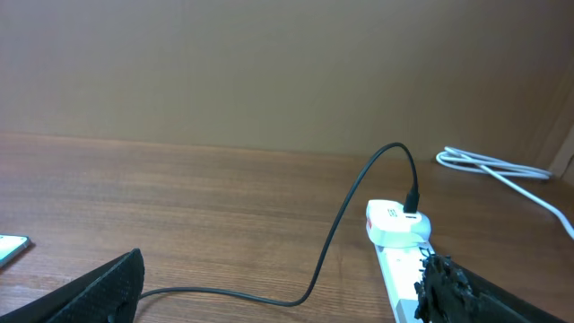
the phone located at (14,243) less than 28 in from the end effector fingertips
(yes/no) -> Yes.
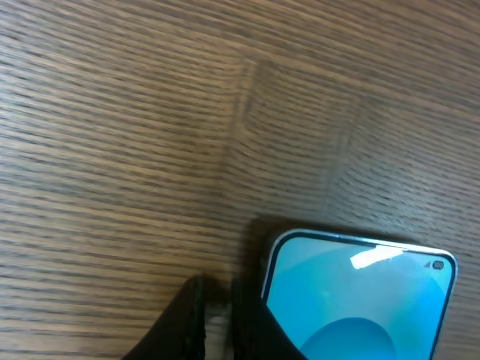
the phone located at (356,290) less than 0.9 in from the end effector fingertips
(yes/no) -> No.
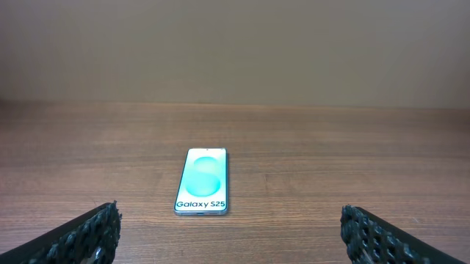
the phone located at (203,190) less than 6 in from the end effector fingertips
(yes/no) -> No.
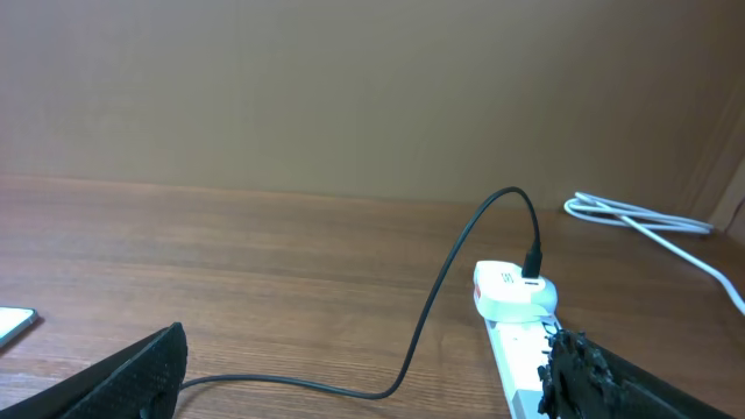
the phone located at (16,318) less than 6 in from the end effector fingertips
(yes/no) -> No.
